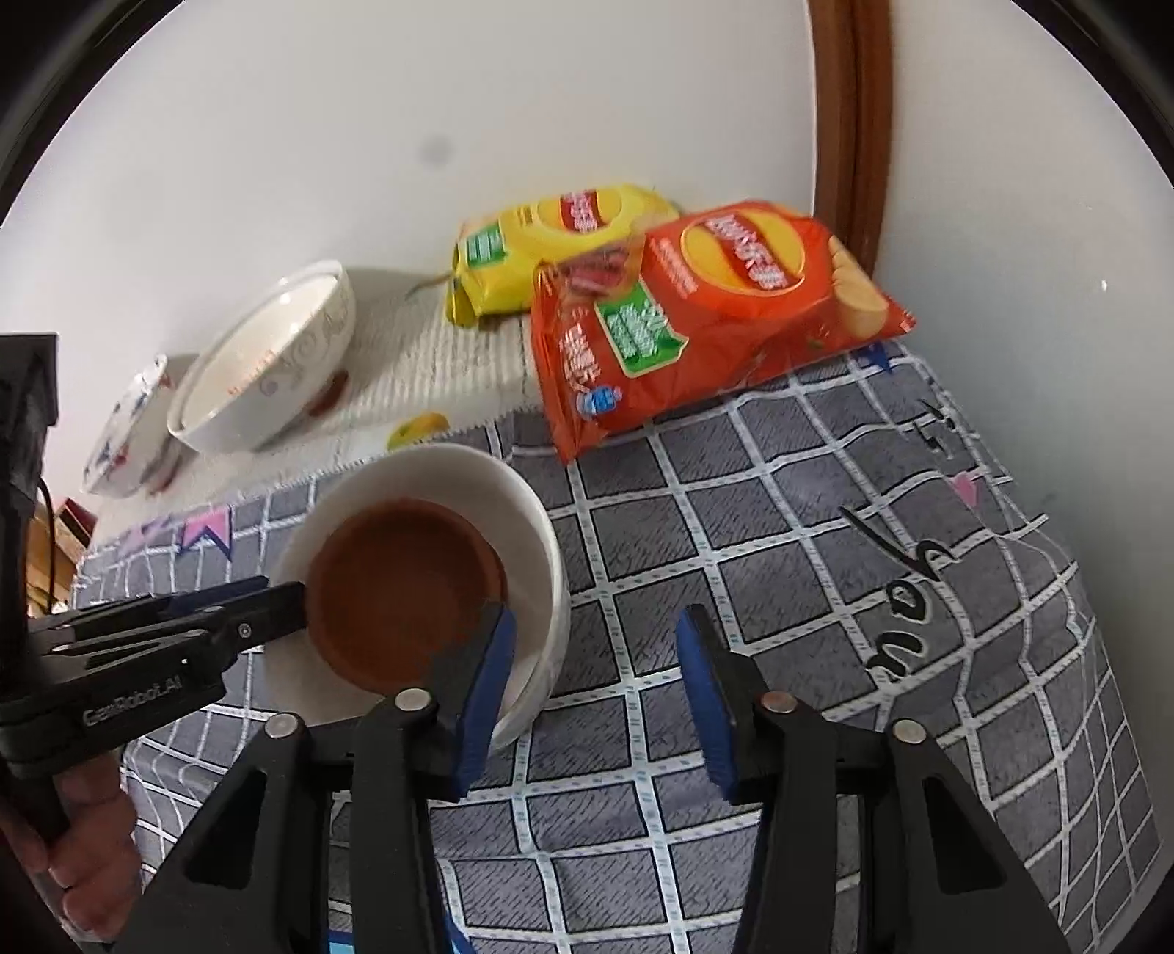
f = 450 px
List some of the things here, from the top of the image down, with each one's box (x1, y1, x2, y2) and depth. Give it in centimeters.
1. yellow chip bag: [446, 185, 678, 327], 25.8 cm
2. red chip bag: [531, 202, 914, 462], 18.9 cm
3. brown bowl: [307, 499, 507, 696], 15.4 cm

